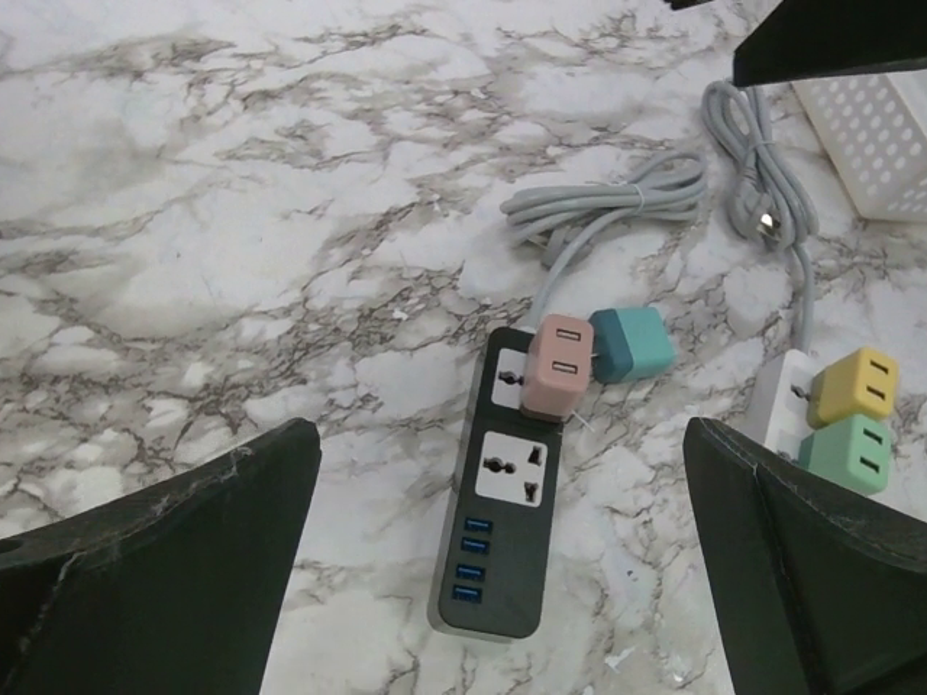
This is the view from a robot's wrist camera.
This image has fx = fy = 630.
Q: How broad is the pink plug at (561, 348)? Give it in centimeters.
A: 3.0 cm
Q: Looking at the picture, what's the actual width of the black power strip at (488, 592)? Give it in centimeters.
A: 5.1 cm
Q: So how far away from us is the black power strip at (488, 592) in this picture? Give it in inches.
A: 11.3 in
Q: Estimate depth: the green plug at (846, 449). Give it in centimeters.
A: 33.1 cm
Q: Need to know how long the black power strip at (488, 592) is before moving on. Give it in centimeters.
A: 15.6 cm
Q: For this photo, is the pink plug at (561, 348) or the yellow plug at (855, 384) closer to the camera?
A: the pink plug
